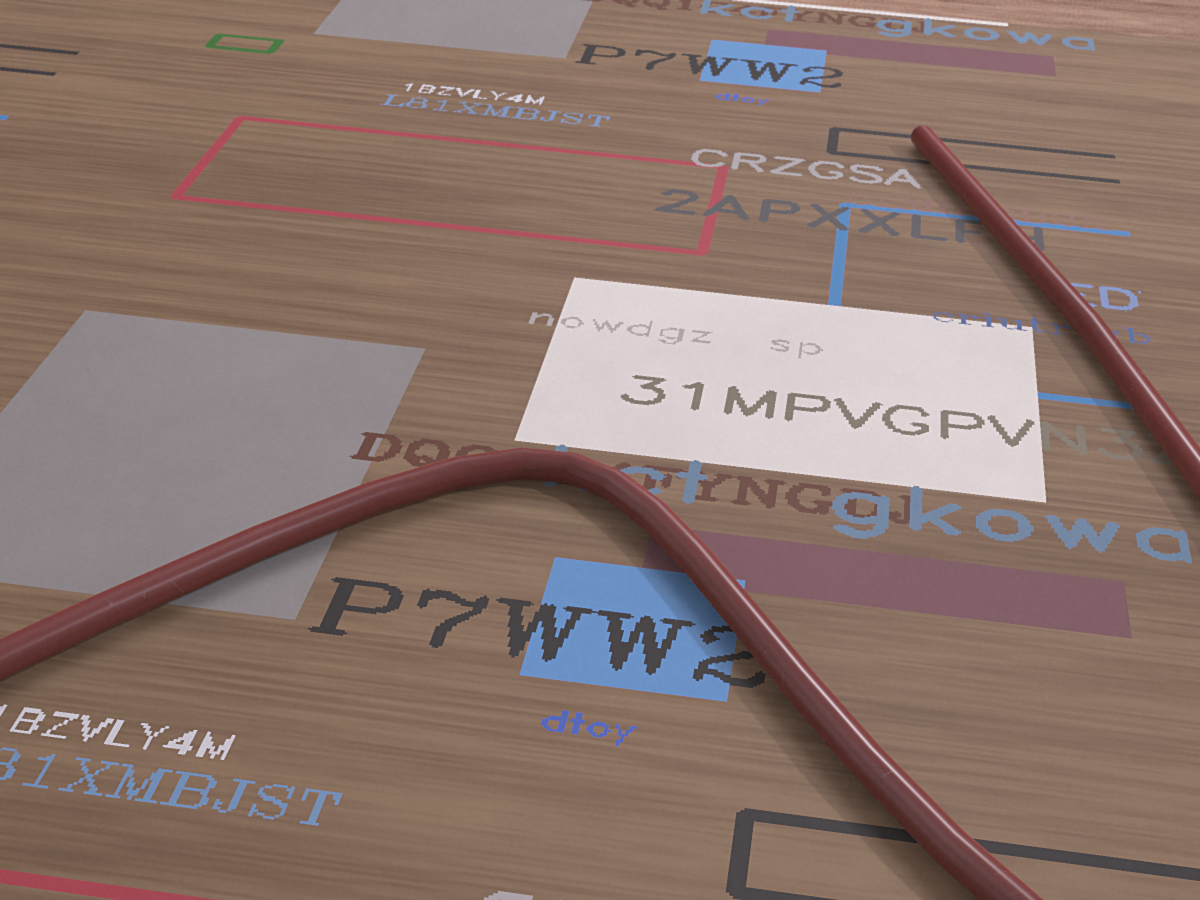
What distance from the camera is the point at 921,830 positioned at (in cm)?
32.9

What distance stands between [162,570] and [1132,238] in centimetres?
29.0

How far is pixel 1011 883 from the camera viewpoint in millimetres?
316

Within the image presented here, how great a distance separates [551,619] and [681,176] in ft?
0.712

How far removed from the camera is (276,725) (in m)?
0.351

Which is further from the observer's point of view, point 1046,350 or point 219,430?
point 1046,350

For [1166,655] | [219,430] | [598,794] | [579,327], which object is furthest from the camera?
[579,327]

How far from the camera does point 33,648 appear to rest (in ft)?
1.177

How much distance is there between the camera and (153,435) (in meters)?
0.433

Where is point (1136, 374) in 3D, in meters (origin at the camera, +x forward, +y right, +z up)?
(0.465, 0.121, 0.017)

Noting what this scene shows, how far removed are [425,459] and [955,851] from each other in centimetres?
15.4

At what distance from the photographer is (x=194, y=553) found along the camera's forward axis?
1.259ft

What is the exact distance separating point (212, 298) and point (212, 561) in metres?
0.122

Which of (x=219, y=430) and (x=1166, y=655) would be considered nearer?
(x=1166, y=655)

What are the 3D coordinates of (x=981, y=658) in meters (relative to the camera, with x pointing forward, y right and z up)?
(0.379, 0.070, -0.038)

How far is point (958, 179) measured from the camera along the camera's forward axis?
56.2cm

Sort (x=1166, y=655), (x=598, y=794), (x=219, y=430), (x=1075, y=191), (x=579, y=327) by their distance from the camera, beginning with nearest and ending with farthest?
1. (x=598, y=794)
2. (x=1166, y=655)
3. (x=219, y=430)
4. (x=579, y=327)
5. (x=1075, y=191)

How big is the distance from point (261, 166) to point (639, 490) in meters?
0.199

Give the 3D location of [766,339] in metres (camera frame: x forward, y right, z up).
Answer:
(0.486, 0.039, 0.026)

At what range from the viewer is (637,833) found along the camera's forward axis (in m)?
0.332

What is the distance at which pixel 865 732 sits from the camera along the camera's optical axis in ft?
1.141

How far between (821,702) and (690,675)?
27 mm
